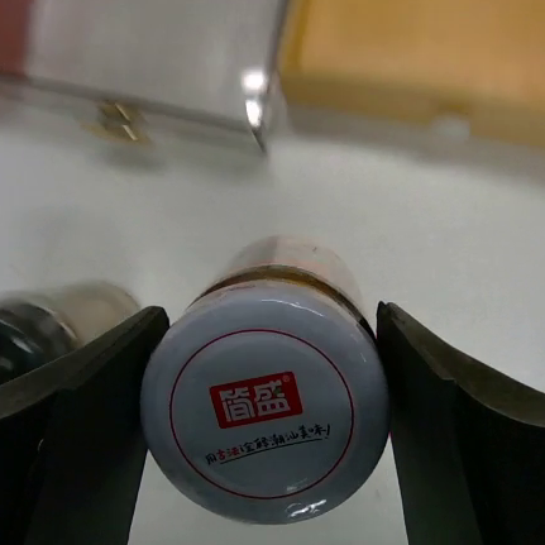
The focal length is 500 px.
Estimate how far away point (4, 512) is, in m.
0.065
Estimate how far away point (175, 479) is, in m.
0.117
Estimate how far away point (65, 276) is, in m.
0.301
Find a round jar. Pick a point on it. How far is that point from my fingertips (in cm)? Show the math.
Where the fingertips would meet: at (271, 315), depth ≈ 14.9 cm
Round jar: at (266, 388), depth ≈ 11.2 cm
Forward = object depth - fingertip depth = 11.2 - 14.9 = -3.7 cm
Right of the fingertips ≈ 0.0 cm
Down from the fingertips ≈ 1.2 cm
Total distance = √(forward² + right² + down²) = √((-3.7)² + 0.0² + 1.2²) = 3.9 cm
